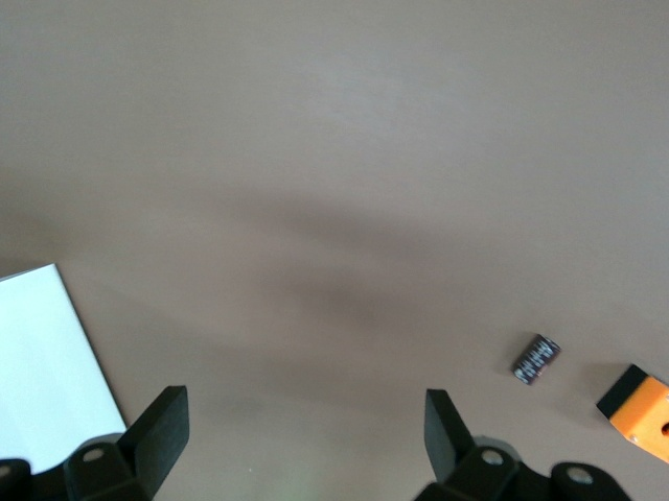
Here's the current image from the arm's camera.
Query: What's the spatial distance between the orange box at 638,408 and the spot at 227,227, in cm? Tell me briefly.
Result: ~55.5cm
Query: How far is the orange box at 638,408 from me, looking through this camera, in cm? Tell me briefly.
Result: Estimated at 49.2cm.
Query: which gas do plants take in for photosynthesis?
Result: Carbon dioxide
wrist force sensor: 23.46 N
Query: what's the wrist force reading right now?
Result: The wrist force sensor reads 23.46 N.
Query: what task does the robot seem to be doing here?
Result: Probably picking up a small object
Query: Is the spot at 227,227 more distant from the camera than 100cm? Yes or no?
Result: no
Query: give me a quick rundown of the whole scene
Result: Two black gripper fingers reach in from the bottom edge over a mostly empty greyish-beige surface. A flat white object is at the lower left, and a small black item with white markings sits at the lower right. Next to it, an orange and black object is cut off by the right edge.
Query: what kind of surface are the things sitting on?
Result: They're on a plain, smooth greyish-beige surface.
